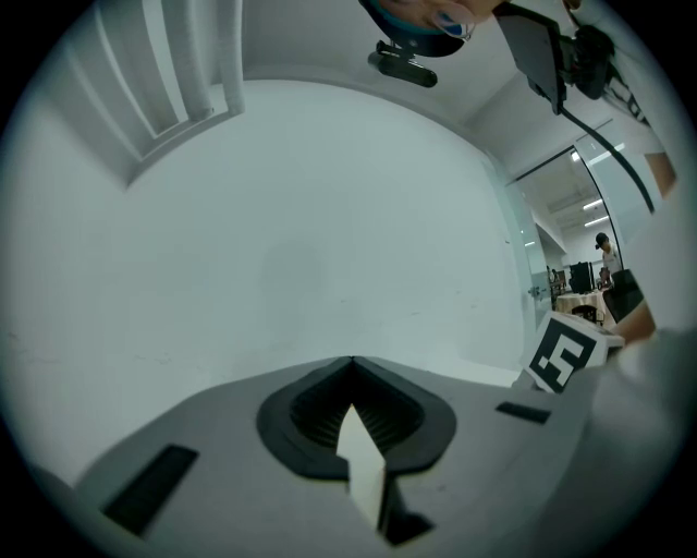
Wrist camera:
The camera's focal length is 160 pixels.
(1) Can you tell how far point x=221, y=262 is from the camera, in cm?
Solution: 38.0cm
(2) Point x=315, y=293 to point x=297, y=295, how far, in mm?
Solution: 48mm
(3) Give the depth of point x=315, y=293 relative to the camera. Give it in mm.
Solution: 448mm
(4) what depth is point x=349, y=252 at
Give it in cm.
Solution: 48.8cm
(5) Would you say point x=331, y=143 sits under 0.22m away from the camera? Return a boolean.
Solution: false
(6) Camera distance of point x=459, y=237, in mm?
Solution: 628mm
